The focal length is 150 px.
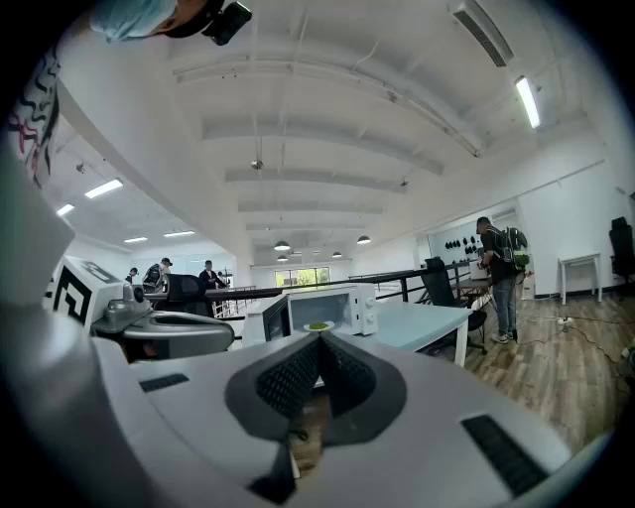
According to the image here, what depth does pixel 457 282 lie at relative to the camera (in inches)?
78.69

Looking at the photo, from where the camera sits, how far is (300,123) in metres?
2.187

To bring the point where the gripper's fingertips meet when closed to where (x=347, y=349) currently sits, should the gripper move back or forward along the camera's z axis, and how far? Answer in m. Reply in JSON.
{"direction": "back", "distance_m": 0.027}

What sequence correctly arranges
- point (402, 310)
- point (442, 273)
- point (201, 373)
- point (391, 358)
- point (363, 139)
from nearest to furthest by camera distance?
point (201, 373)
point (391, 358)
point (402, 310)
point (442, 273)
point (363, 139)

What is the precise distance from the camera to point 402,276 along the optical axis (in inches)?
66.16

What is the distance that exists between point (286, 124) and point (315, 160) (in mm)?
1149

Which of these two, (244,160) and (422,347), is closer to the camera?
(422,347)

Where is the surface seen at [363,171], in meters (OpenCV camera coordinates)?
(1.199, -2.325, 3.675)

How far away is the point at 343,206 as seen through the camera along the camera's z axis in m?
5.211

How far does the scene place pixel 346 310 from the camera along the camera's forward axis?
0.745 meters

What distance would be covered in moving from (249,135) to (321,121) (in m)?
1.327

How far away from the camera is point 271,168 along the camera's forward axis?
3.237 m

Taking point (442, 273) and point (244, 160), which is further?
point (244, 160)

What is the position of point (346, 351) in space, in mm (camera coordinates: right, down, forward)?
(16, 55, 77)

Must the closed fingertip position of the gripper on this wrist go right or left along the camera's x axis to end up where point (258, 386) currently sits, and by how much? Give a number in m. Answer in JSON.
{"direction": "left", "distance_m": 0.019}

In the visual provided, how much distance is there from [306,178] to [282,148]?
1.148 meters

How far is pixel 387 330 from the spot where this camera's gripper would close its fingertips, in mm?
772

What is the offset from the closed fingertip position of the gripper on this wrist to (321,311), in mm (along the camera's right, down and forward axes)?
(22, 297, 815)

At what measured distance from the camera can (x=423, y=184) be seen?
4.099m

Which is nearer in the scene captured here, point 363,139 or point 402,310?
point 402,310

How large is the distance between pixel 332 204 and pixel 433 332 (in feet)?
16.592

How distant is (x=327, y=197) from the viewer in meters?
4.729

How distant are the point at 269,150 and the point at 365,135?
2021 mm

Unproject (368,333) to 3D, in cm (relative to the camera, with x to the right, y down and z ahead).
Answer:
(24.0, 38.1, 66.8)

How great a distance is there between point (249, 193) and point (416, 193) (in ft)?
17.686

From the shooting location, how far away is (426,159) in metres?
2.995

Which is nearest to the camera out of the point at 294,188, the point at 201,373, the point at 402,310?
the point at 201,373
